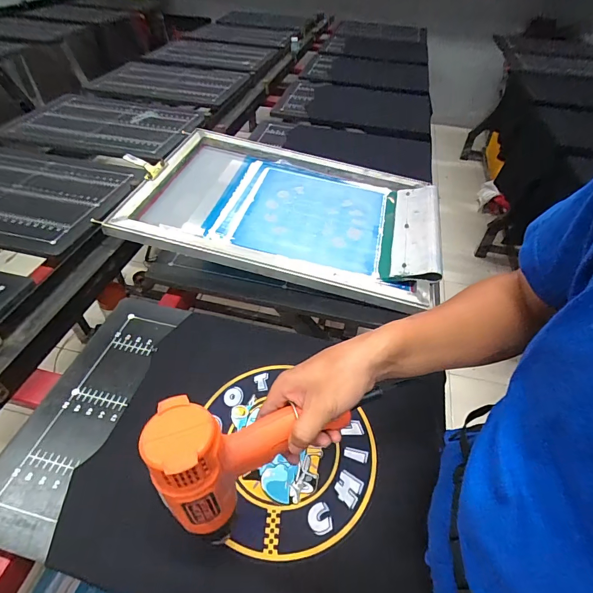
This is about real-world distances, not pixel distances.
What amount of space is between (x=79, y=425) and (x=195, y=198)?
865 millimetres

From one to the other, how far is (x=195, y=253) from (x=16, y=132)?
3.279 ft

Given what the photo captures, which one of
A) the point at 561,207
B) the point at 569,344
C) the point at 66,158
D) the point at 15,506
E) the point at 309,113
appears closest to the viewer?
the point at 569,344

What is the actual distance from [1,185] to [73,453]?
2.908ft

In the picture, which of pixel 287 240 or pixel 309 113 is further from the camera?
pixel 309 113

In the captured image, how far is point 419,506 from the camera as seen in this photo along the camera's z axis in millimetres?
493

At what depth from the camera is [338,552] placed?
445 mm

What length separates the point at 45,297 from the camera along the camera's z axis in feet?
2.409

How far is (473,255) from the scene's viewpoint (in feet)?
7.775

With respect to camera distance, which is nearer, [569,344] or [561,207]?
[569,344]

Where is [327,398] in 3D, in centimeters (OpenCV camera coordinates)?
(2.7, 8.8, 32.3)

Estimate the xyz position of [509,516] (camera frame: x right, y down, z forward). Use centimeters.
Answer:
(15.7, 16.2, 27.4)

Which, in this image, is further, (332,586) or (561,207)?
(332,586)

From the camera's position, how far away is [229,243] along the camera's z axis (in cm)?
78.5

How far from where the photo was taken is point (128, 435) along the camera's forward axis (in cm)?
53.9

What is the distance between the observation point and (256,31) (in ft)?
6.945

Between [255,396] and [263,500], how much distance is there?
5.97 inches

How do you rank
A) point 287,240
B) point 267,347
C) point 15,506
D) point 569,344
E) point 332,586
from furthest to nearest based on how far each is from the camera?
1. point 287,240
2. point 267,347
3. point 15,506
4. point 332,586
5. point 569,344

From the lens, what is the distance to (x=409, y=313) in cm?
73.0

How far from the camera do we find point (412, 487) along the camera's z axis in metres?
0.507

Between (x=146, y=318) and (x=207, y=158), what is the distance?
0.592 m

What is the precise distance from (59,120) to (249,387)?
127.7cm

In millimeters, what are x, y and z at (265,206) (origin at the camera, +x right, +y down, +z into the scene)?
(-76, -220, 907)
